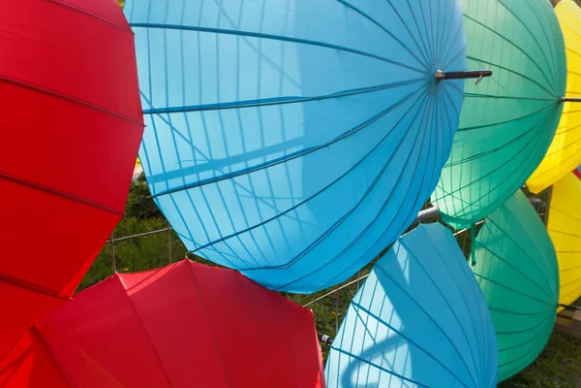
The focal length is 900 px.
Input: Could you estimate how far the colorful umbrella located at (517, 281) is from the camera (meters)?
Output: 4.2 m.
